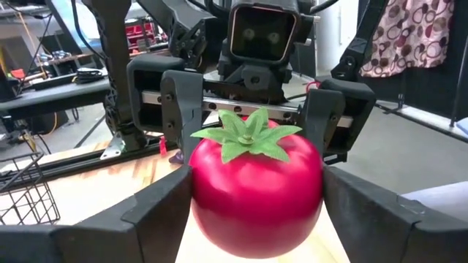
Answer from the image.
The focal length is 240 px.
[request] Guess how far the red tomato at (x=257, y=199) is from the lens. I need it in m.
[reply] 0.091 m.
